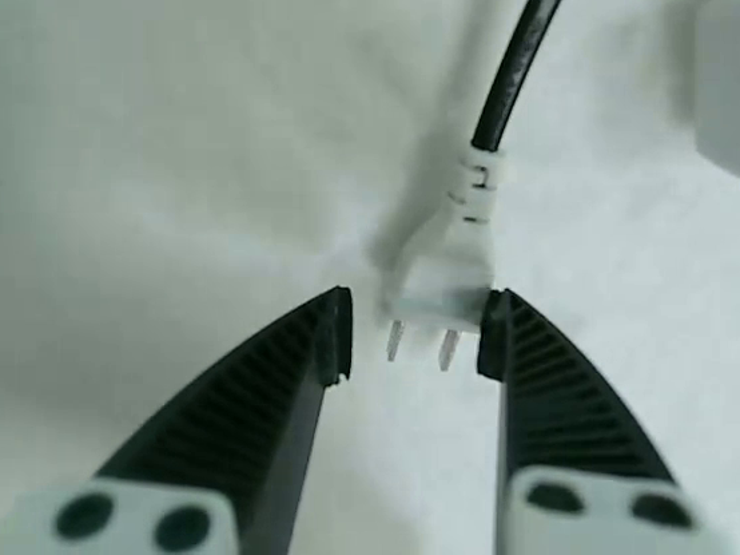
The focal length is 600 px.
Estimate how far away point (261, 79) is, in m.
0.115
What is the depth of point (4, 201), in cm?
12.7
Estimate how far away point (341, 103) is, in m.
0.117
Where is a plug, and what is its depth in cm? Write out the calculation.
Position in the image: (441, 277)
Edge pixels: (407, 245), (493, 271)
Size in pixels = sqrt((493 - 407)**2 + (271 - 245)**2) = 90 px
Physical size ~ 1.9 cm
Depth = focal length * physical size / size in pixels = 600 * 1.9 / 90 = 12.7 cm
